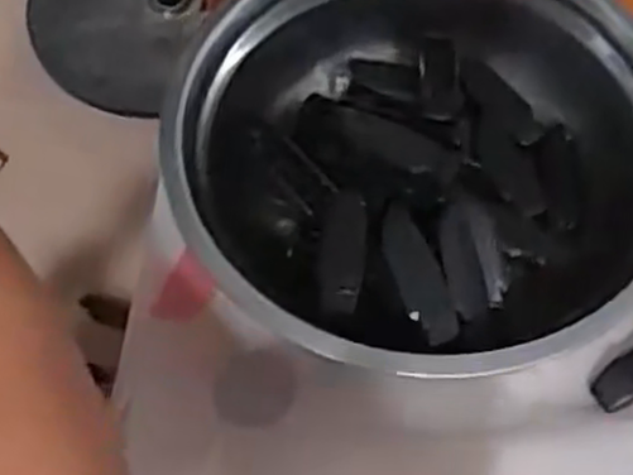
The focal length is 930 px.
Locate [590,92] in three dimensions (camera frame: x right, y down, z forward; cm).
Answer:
(12.1, -6.4, 40.1)

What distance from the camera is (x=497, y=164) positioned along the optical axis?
15.92 inches

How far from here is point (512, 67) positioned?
1.370ft

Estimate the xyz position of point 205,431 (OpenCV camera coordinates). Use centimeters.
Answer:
(-4.2, 7.4, 36.1)

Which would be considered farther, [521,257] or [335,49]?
[335,49]

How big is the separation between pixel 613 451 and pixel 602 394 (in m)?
0.024

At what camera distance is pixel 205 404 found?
14.32 inches

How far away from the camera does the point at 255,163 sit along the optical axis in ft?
1.260

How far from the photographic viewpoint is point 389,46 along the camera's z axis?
0.422 m

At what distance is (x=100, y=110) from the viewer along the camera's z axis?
115.4 cm

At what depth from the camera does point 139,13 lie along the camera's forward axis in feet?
3.874

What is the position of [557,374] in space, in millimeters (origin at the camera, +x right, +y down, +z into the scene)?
(97, 55, 366)

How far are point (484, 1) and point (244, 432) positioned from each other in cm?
21.5

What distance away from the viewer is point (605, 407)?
357 millimetres

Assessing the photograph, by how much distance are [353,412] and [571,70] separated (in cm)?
17.9

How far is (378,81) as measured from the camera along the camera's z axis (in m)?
0.421

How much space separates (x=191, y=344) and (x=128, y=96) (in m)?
0.828

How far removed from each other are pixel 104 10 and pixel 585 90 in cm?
91.3

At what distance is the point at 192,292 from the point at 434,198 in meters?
0.106

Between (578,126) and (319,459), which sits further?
(578,126)
